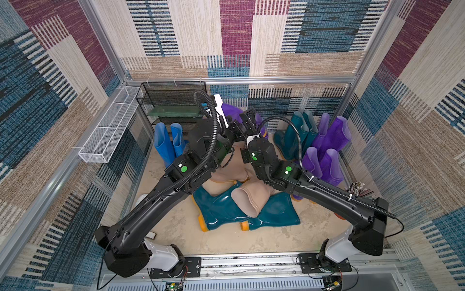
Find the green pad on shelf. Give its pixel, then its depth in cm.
(157, 111), 99.7 cm
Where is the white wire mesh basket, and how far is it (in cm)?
(99, 146), 71.9 cm
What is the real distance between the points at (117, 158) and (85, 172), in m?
0.189
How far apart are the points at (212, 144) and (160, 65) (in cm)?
76.9
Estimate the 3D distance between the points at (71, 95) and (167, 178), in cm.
54.7
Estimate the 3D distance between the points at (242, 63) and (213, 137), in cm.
70.8
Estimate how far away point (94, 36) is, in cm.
75.6
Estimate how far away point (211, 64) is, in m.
0.909
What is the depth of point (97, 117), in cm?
75.4
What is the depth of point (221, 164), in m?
0.454
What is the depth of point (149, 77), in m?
0.952
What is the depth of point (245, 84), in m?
1.010
